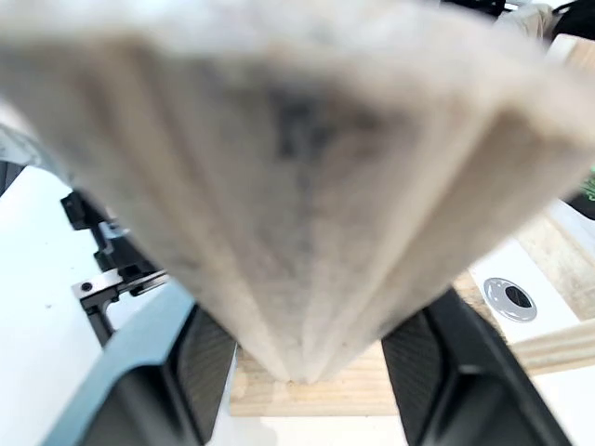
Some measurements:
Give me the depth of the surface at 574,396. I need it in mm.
231 millimeters
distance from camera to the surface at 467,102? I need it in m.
0.041 meters
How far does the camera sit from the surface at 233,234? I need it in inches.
2.0 inches
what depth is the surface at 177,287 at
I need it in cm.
7.0 centimeters
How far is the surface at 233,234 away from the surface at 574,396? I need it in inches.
13.0 inches
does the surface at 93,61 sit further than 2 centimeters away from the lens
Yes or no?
Yes
